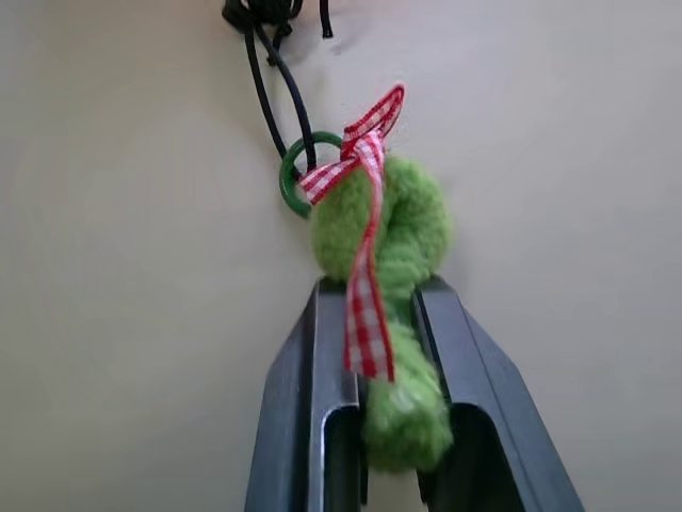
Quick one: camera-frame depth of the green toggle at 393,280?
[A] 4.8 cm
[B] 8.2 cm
[B]

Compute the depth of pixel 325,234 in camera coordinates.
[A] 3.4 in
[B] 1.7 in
[A]

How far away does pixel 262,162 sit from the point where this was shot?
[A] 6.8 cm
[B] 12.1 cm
[B]

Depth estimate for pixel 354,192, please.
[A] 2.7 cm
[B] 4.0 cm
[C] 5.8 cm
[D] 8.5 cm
[D]

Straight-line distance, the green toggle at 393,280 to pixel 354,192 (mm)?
19 mm

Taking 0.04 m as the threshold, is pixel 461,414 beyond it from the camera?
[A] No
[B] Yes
[B]

